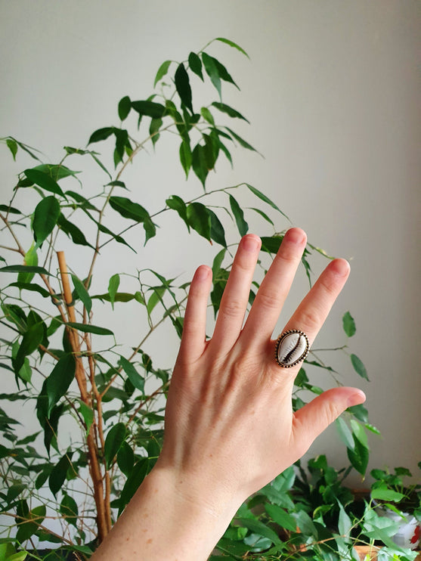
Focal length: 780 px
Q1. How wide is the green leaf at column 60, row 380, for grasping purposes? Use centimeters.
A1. approx. 3.0cm

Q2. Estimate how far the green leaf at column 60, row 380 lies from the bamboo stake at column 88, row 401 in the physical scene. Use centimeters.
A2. approx. 24.6cm

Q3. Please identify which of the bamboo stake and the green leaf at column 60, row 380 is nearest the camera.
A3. the green leaf

